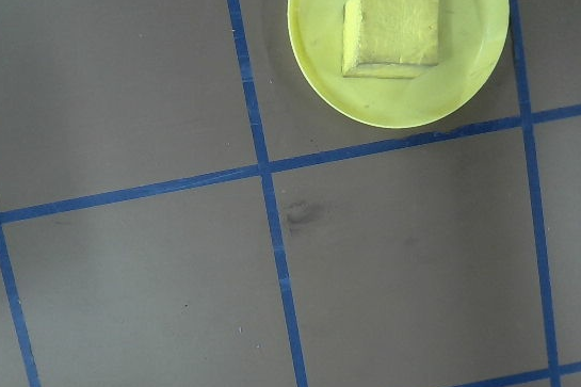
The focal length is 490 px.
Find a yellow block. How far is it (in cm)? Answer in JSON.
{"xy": [394, 27], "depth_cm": 37.1}
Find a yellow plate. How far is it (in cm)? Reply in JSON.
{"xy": [323, 68], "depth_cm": 42.7}
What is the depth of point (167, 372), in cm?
46.1
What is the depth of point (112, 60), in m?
0.424
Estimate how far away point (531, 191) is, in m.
0.450
